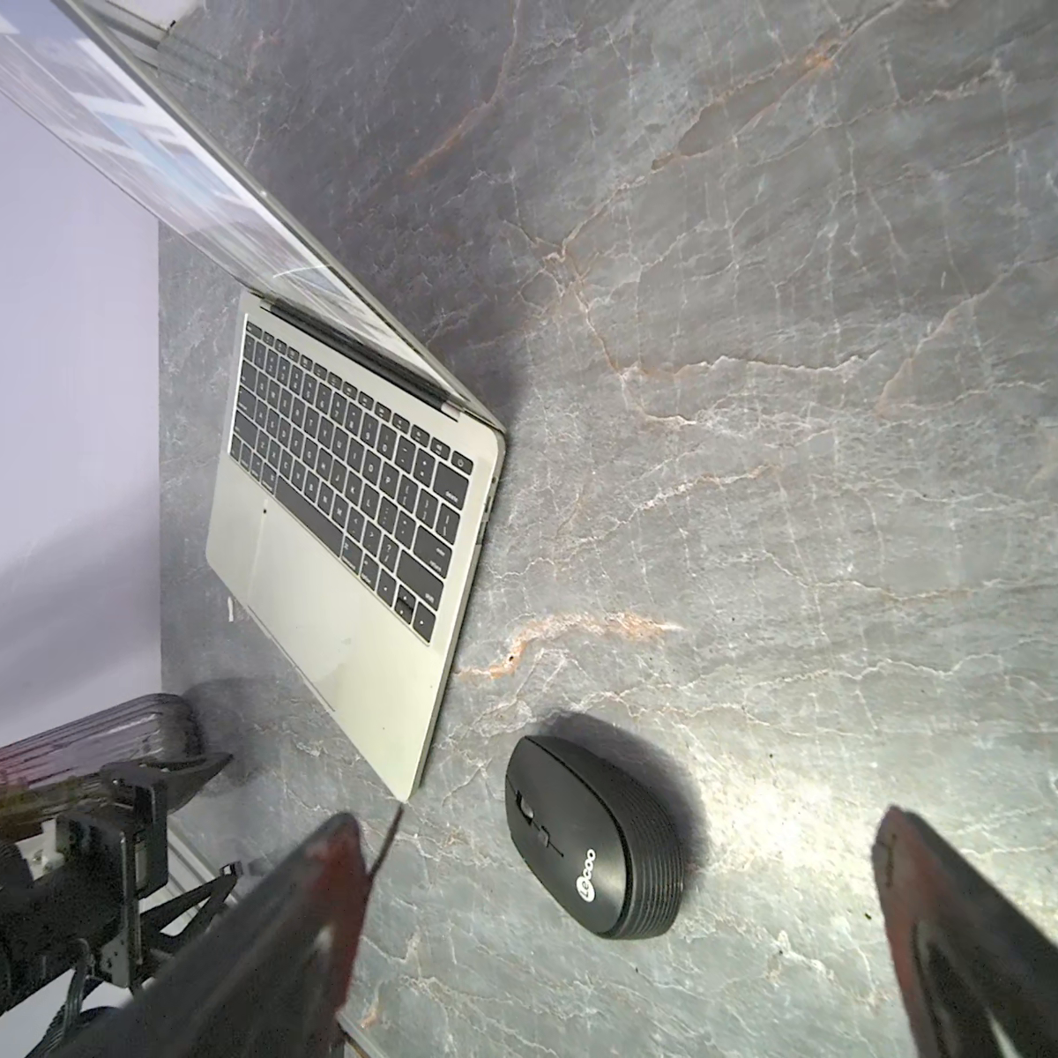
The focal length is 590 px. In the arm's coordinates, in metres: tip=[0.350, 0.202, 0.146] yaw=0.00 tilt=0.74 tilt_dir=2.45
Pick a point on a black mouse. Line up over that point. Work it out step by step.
Black mouse: pixel (598, 843)
Spot straight below the gripper: (846, 668)
Gap right in the image: about -0.087 m
Gap up in the image: about -0.073 m
Image right, in the arm's axes = (cos(yaw), sin(yaw)) = (cos(0.00), sin(0.00)) = (1.000, 0.000)
Image up, in the arm's axes = (-sin(yaw), cos(yaw)) = (0.000, 1.000)
Move = gap right * image right + gap up * image up = -0.087 * (1.000, 0.000) + (-0.073) * (0.000, 1.000) = (-0.087, -0.073) m
Target = tip + move = (0.350, 0.202) + (-0.087, -0.073) = (0.263, 0.129) m
Distance to move = sqrt((-0.087)^2 + (-0.073)^2) = 0.114 m
Lined up before moving (within 0.02 m)? 0.114 >= 0.02, so no
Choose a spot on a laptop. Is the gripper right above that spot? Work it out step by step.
Laptop: pixel (362, 446)
Spot straight below the gripper: (846, 668)
Gap right in the image: about -0.285 m
Gap up in the image: about 0.083 m
Image right, in the arm's axes = (cos(yaw), sin(yaw)) = (cos(0.00), sin(0.00)) = (1.000, 0.000)
Image up, in the arm's axes = (-sin(yaw), cos(yaw)) = (0.000, 1.000)
Move = gap right * image right + gap up * image up = -0.285 * (1.000, 0.000) + 0.083 * (0.000, 1.000) = (-0.285, 0.083) m
Target = tip + move = (0.350, 0.202) + (-0.285, 0.083) = (0.065, 0.285) m
Distance to move = sqrt((-0.285)^2 + 0.083^2) = 0.297 m
Lined up (within 0.02 m)? 0.297 >= 0.02, so no
